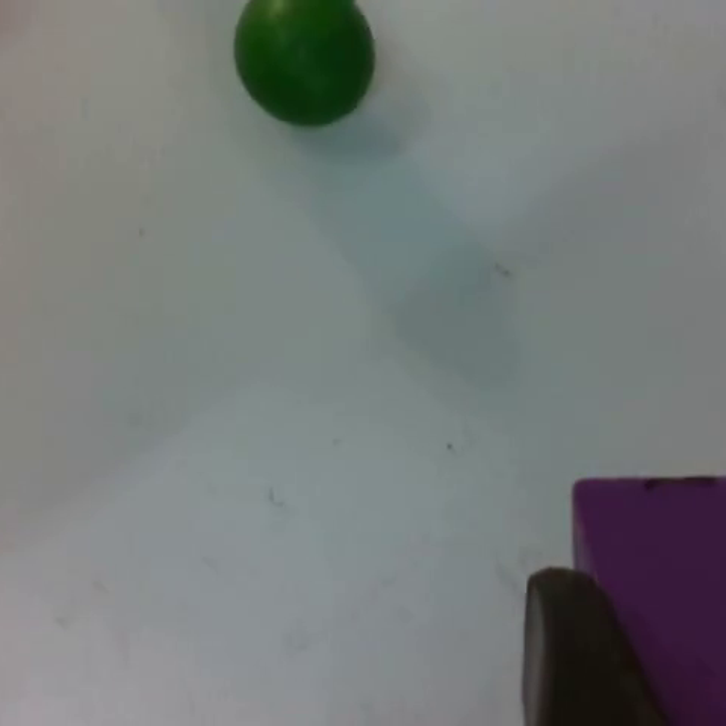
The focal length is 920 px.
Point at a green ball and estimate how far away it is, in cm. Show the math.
Position in the image: (304, 56)
Edges: (235, 63), (374, 63)
Size in the image = 374 − 235 = 139 px
Actual size ≈ 4.3 cm
Depth = focal length × actual size ÷ size in the image = 920 × 4.3 ÷ 139 = 28.5 cm
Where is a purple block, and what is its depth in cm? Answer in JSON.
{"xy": [696, 592], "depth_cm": 11.1}
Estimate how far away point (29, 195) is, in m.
0.299
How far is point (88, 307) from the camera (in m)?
0.299
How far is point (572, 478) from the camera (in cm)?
31.9
